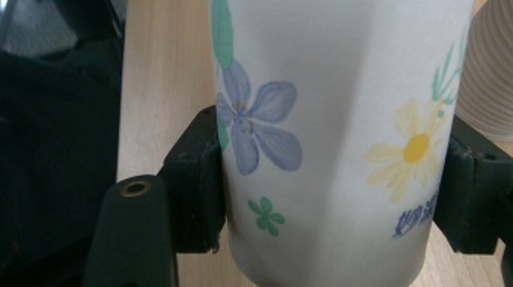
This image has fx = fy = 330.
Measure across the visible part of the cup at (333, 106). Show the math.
True size: about 4.8 cm
Edges: (217, 106), (453, 106)
Apparent size = 453 - 217 = 236 px
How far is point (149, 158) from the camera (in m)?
0.203
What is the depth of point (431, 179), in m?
0.070
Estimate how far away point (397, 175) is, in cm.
6.4
